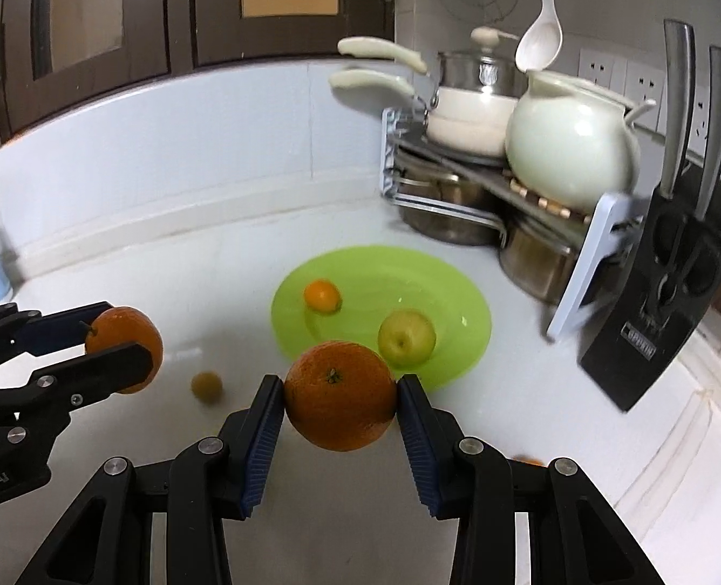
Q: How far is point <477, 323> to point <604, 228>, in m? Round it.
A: Approximately 0.16m
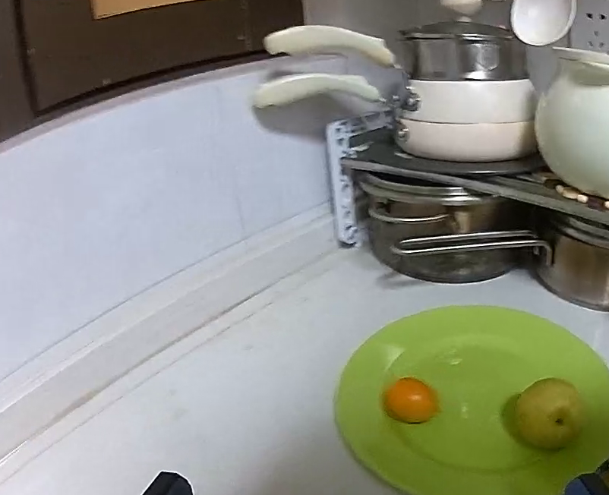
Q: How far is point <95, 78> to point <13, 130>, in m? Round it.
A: Approximately 0.10m
